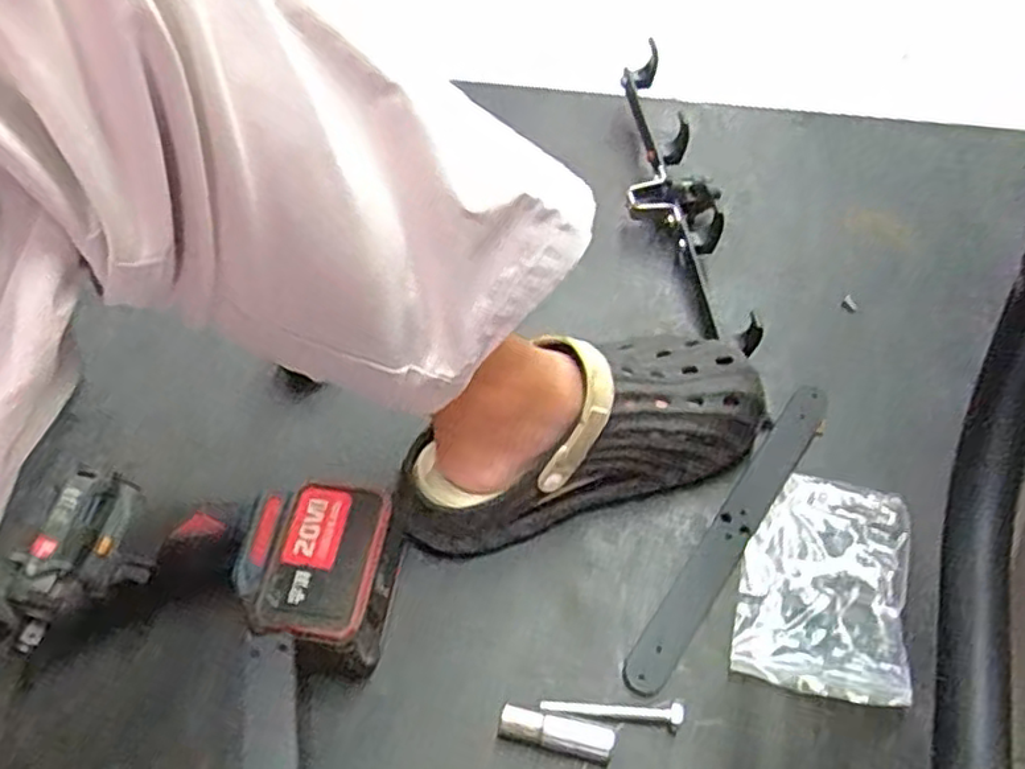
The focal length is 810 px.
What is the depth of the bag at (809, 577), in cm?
60.5
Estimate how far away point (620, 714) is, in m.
0.559
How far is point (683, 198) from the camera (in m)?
0.748
